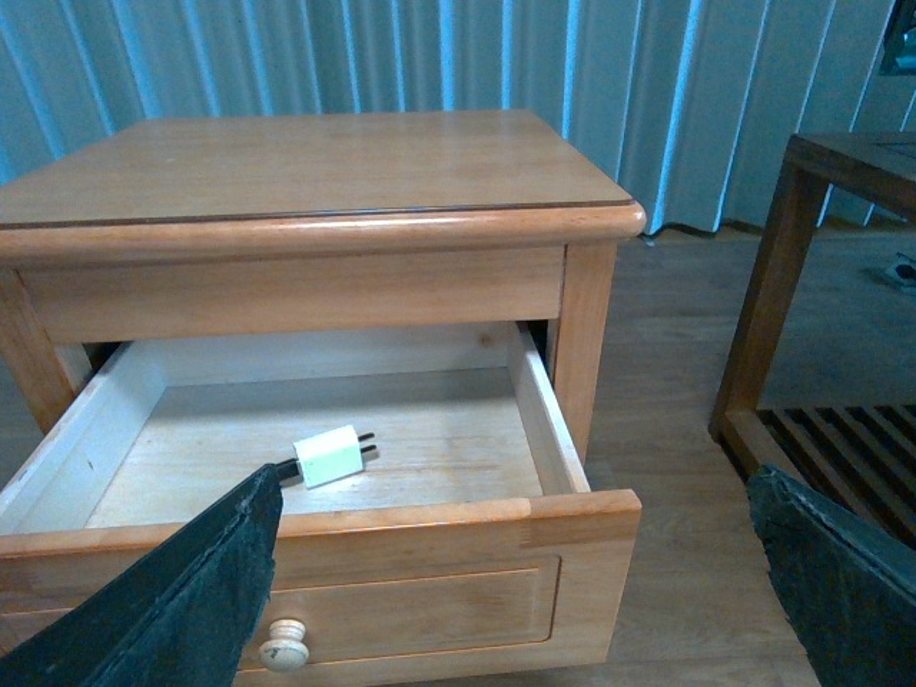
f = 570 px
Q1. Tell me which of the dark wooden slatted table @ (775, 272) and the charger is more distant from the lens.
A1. The dark wooden slatted table.

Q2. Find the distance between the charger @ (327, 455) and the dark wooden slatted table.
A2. About 67.8 cm.

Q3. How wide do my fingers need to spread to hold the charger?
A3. About 3.9 cm.

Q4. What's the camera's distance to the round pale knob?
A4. About 28.8 cm.

